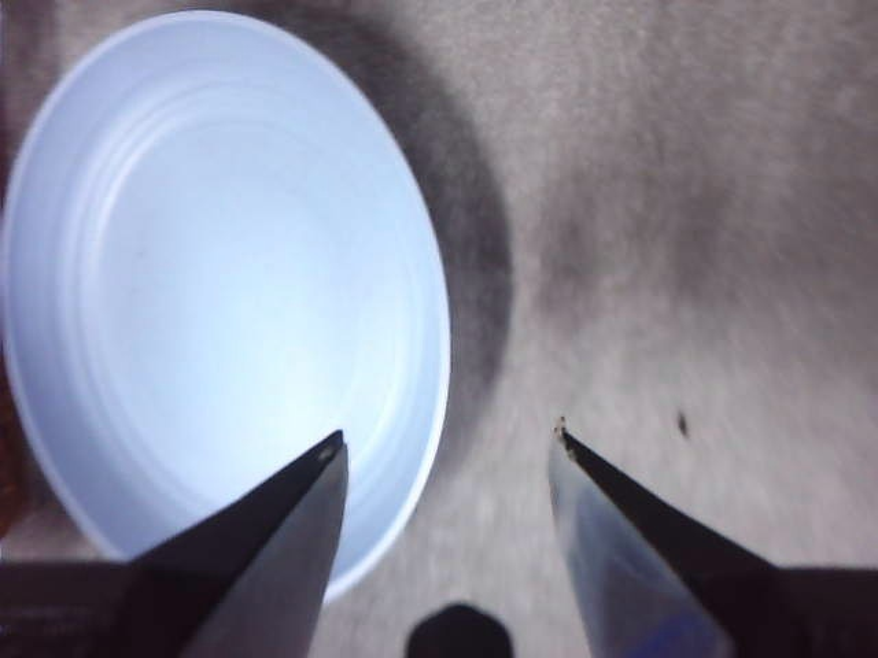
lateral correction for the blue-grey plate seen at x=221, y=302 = left
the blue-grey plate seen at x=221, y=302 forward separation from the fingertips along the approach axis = 12.1 cm
